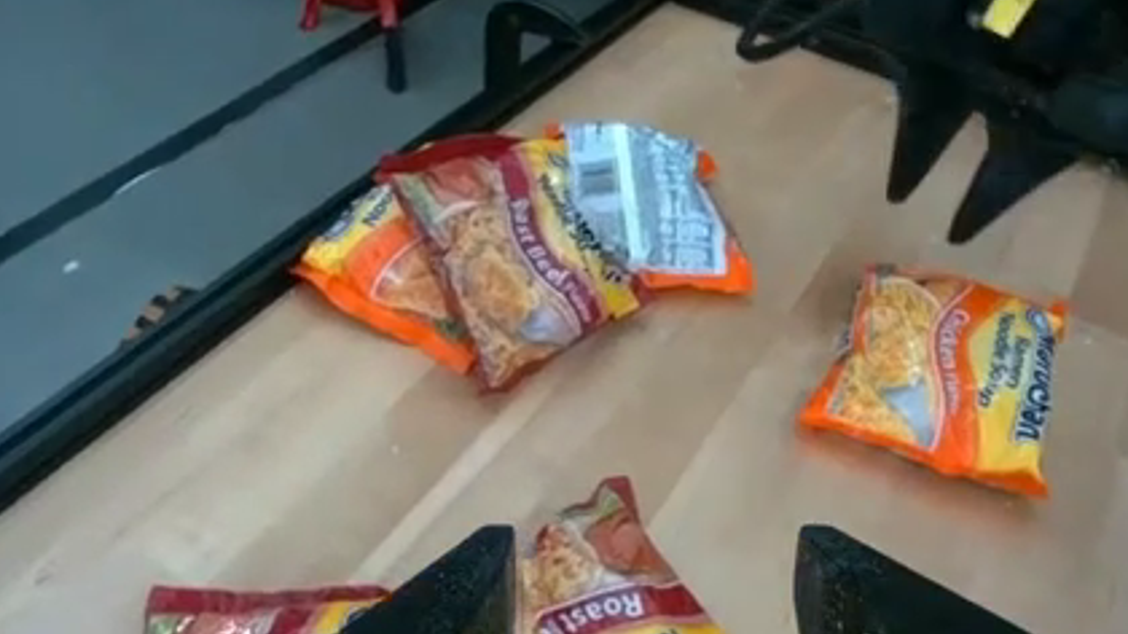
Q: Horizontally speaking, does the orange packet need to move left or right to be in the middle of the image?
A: Left.
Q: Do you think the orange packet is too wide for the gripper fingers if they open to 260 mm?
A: No.
